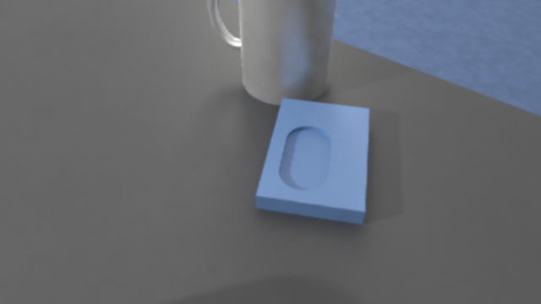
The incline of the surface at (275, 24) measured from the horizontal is 90 deg.
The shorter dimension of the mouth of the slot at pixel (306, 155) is 1.3 inches.
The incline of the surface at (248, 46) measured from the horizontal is 89 deg.
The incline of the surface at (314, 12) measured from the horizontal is 90 deg.
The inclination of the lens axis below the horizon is 45 deg.
